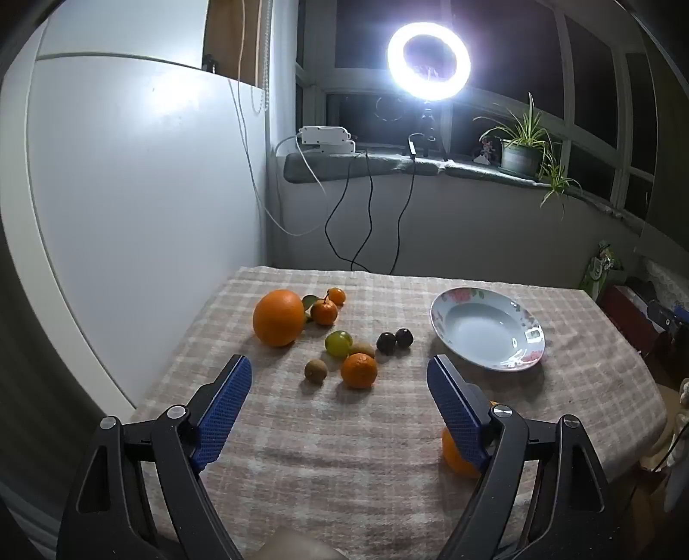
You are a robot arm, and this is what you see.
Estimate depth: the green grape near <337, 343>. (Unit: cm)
Its depth is about 31.5 cm.
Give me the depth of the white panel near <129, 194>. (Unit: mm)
Roughly 224 mm.
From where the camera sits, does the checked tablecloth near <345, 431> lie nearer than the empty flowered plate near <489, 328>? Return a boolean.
true
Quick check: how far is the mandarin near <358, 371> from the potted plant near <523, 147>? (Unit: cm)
I'd say 82.1 cm.
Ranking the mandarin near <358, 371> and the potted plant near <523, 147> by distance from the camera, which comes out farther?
Farther: the potted plant
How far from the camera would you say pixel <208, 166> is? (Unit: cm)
It's about 38.8 cm away.
